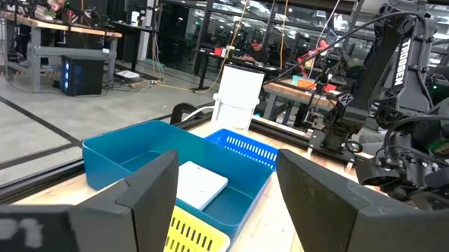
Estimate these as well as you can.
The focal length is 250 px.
how far to the yellow tray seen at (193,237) from gripper tips in each direction
Use mm. Left by 26 mm, down by 161 mm, forward by 113 mm.
